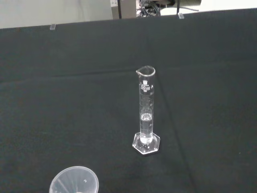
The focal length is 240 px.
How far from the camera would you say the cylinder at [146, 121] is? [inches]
18.5

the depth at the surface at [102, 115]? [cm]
60.0

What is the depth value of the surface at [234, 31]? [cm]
87.3

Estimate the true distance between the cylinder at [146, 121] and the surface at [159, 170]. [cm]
10.2

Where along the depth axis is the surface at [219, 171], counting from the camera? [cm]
48.0

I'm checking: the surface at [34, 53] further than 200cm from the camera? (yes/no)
no

